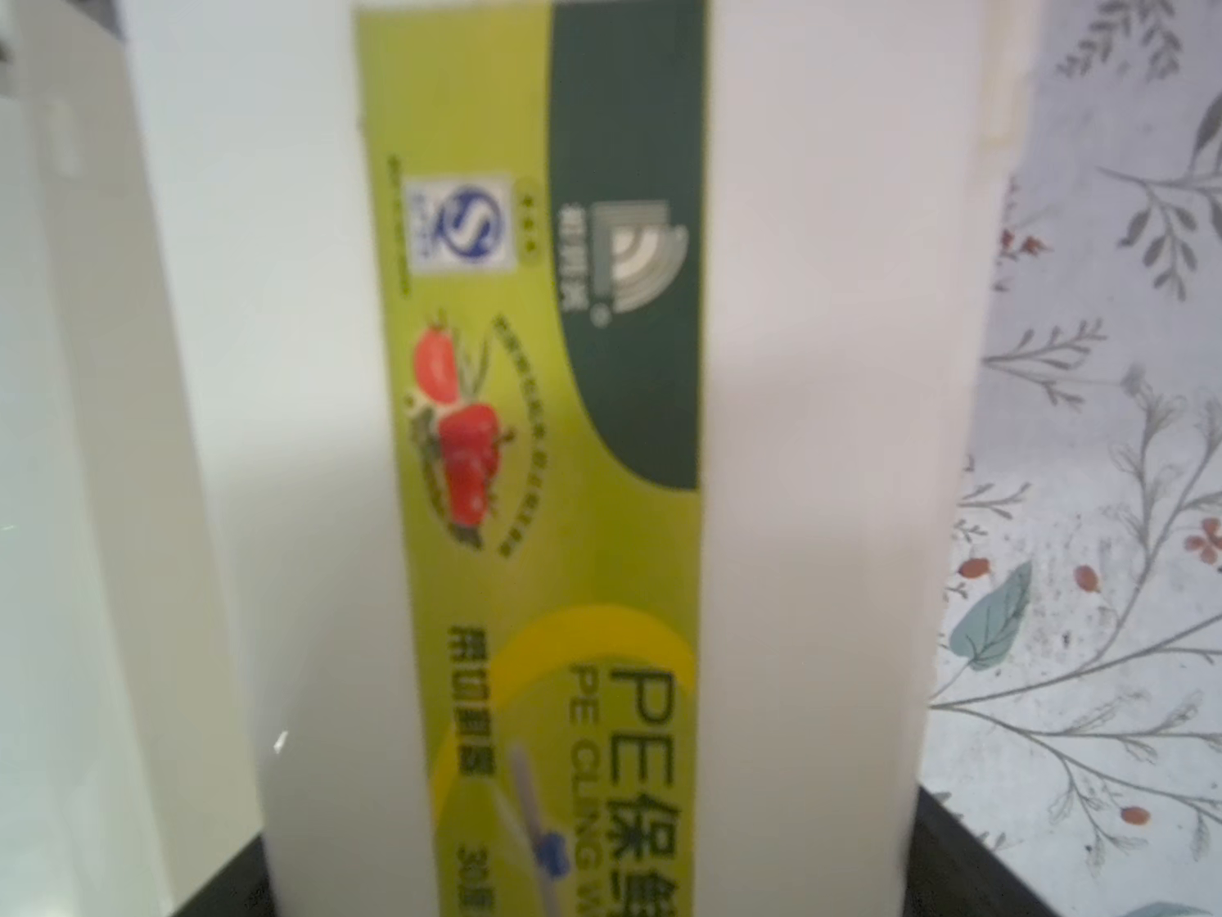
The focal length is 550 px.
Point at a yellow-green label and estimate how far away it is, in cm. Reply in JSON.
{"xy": [532, 124], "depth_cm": 5.4}
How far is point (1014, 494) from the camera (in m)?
0.157
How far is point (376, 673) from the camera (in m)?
0.064
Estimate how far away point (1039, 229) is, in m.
0.148
